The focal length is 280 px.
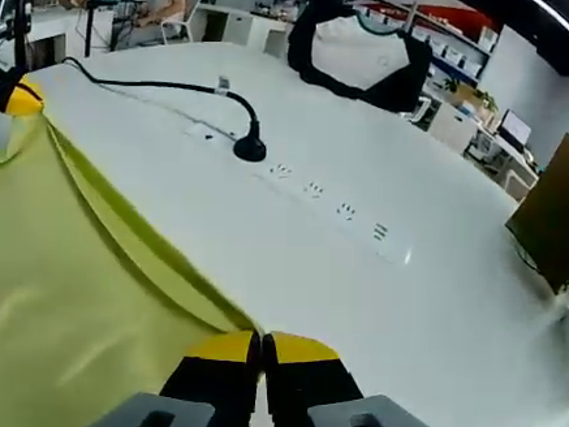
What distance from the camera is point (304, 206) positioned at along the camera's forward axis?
269 millimetres

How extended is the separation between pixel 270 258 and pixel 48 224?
0.580 ft

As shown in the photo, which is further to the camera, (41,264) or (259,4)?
(259,4)

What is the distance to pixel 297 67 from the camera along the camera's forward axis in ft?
2.517

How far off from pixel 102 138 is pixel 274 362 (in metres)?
0.290

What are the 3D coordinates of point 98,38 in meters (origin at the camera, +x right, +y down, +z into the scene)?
(-1.313, -1.270, 1.333)

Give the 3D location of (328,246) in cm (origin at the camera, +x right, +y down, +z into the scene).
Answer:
(3.9, 2.9, 23.8)

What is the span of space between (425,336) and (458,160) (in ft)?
1.996

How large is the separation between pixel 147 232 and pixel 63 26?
2.107 m

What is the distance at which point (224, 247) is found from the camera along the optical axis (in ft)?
0.661

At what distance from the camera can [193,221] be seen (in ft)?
0.689

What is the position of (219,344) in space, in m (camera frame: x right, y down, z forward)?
(-0.024, 0.050, 0.094)

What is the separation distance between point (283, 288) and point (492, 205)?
0.564 m

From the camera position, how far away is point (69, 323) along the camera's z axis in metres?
0.114

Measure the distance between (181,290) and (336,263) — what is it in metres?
0.127

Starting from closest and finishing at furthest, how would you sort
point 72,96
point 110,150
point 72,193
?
point 72,193 → point 110,150 → point 72,96

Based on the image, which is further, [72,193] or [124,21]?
[124,21]

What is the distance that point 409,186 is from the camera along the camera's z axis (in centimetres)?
38.3

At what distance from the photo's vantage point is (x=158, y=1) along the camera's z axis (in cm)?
145.1

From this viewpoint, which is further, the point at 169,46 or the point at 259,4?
the point at 259,4

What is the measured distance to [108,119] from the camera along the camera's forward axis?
279 millimetres

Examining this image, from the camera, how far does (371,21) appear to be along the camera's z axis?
72.0 centimetres

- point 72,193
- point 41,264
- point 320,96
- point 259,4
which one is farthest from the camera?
point 259,4
